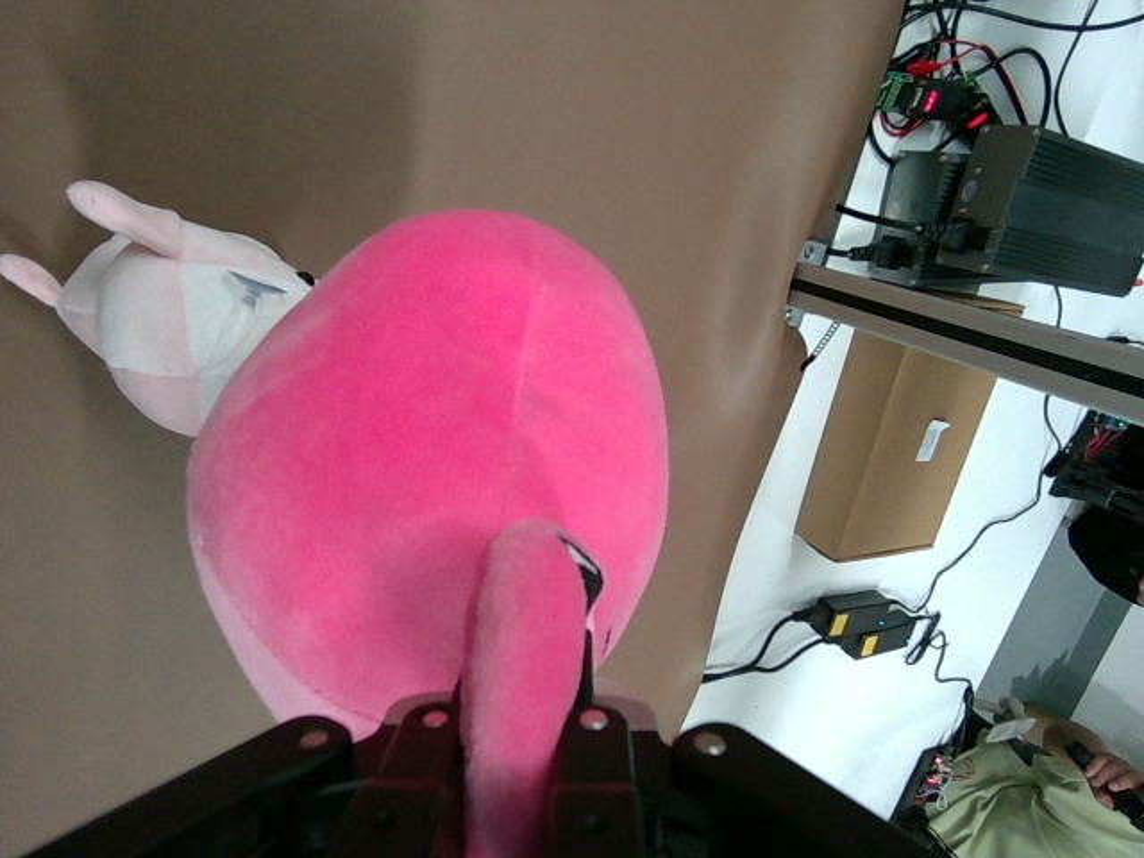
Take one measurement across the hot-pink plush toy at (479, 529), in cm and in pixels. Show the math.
True size ~ 11.4 cm
Opposite edges: (208, 420), (641, 594)
Size in pixels = sqrt((641 - 208)**2 + (594 - 420)**2) = 467 px
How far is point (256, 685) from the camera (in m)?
0.162
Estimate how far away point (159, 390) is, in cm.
29.9
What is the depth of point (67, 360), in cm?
41.3
